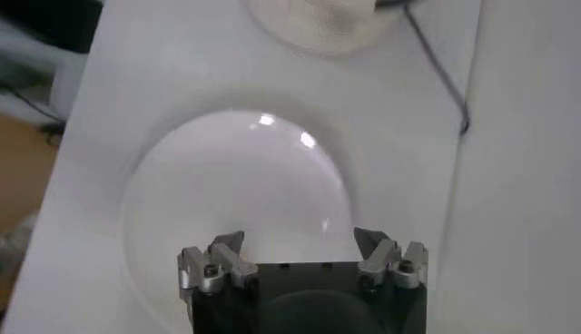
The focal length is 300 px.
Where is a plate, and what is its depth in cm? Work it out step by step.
Pixel: (226, 191)
Opposite edges: (127, 250), (334, 166)
Apparent size = sqrt((334 - 127)^2 + (250 - 166)^2) = 223 px
True size: about 30.4 cm
Distance from the camera = focal length * true size / apparent size = 300 * 30.4 / 223 = 40.9 cm
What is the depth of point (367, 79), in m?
0.491
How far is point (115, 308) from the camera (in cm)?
39.3
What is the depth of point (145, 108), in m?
0.417
